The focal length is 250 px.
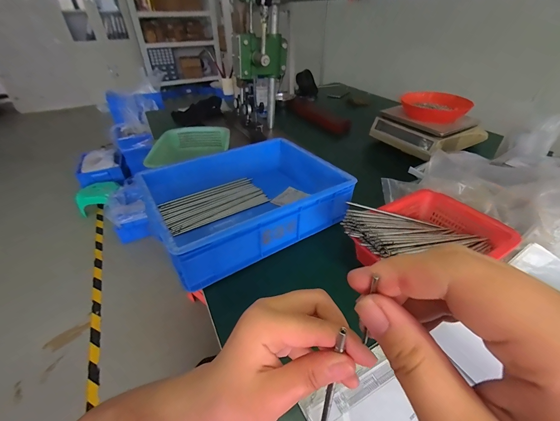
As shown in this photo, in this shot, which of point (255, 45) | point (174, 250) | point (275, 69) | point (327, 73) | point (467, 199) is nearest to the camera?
point (174, 250)

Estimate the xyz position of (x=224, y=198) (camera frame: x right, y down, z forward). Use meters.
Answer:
(-0.140, -0.029, 0.649)

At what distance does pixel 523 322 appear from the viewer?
71 mm

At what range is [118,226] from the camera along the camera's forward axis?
52.68 inches

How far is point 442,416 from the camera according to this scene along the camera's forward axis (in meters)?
0.08

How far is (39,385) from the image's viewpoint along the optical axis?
892mm

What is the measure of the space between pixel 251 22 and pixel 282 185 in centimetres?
51.6

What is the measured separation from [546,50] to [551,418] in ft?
5.54

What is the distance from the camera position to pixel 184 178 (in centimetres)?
62.5

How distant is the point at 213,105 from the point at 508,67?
142.6 cm

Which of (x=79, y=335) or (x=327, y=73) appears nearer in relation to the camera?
(x=79, y=335)

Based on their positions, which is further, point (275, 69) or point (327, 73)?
point (327, 73)

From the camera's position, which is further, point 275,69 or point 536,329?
point 275,69

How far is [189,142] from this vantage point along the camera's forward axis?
859mm

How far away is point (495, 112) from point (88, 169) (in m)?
2.33

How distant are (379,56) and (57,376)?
6.996 ft

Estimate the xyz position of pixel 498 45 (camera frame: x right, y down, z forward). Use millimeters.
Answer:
(1039, -782, 1211)

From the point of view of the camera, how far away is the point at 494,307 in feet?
0.25

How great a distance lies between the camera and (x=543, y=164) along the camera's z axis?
21.14 inches

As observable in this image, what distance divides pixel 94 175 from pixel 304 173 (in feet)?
4.94

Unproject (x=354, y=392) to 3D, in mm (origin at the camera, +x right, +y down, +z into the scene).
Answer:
(96, 234, 327)

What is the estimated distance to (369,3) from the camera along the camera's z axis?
133.1 cm

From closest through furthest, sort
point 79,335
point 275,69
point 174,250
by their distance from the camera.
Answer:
point 174,250, point 275,69, point 79,335
